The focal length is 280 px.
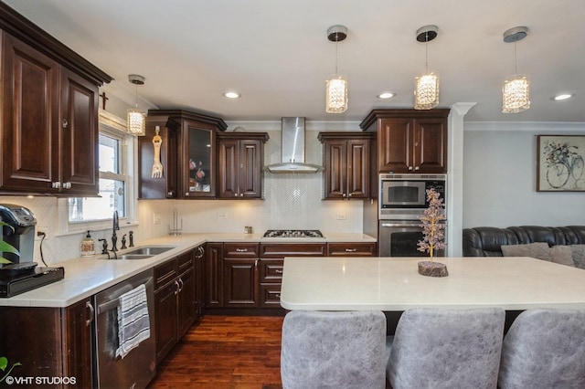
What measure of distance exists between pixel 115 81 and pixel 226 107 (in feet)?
3.69

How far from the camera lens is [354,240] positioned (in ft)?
11.0

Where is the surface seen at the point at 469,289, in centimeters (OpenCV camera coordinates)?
(94, 51, 148)

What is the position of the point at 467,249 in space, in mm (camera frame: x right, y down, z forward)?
(2173, 686, 3469)

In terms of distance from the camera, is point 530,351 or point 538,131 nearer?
point 530,351

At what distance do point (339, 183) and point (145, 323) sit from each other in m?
2.59

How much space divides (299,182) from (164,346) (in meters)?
2.49

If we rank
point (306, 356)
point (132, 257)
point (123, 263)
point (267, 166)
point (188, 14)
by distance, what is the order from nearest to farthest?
point (306, 356), point (188, 14), point (123, 263), point (132, 257), point (267, 166)

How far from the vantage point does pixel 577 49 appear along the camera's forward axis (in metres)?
2.00

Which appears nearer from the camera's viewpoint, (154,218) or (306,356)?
(306,356)

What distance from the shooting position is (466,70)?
91.9 inches

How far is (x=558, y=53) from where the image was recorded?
80.8 inches

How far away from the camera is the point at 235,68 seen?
2299 millimetres

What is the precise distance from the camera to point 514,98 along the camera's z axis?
1.73 metres

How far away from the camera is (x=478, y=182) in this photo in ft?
12.9

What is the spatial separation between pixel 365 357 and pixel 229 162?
2939 mm

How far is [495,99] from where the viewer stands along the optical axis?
298cm

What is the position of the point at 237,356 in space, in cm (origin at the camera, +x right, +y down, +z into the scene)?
(-50, 146, 251)

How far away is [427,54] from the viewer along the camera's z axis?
81.0 inches

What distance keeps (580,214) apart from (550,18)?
3624 mm

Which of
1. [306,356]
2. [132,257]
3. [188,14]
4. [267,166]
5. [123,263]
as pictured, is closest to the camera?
[306,356]

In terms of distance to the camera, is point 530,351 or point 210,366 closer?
point 530,351

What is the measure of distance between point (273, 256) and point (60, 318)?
2208 mm
